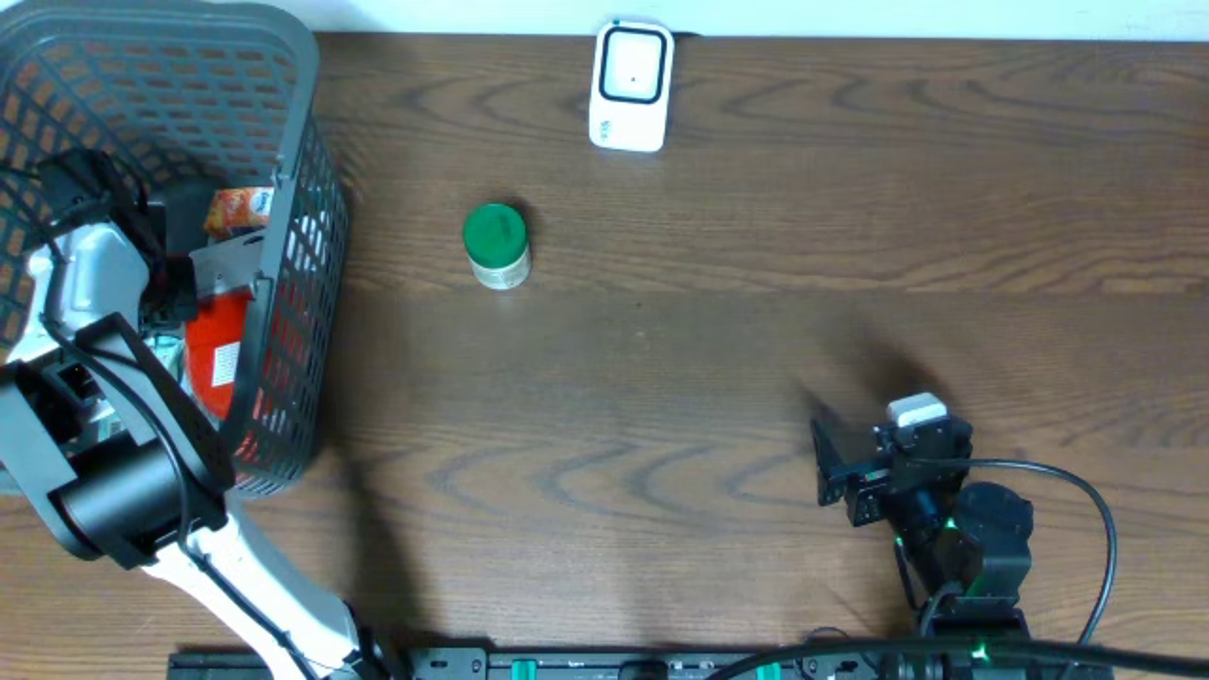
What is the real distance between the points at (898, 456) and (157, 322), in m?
0.704
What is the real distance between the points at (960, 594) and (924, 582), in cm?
5.9
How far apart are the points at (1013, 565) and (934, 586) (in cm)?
9.2
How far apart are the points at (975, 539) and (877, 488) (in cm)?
12.3
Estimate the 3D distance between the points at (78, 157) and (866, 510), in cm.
74.0
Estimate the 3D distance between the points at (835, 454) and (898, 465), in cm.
5.3
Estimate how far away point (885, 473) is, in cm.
74.1
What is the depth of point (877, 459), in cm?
75.1
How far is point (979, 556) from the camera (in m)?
0.620
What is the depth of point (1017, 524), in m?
0.629
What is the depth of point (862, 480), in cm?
73.9
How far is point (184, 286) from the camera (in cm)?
84.8
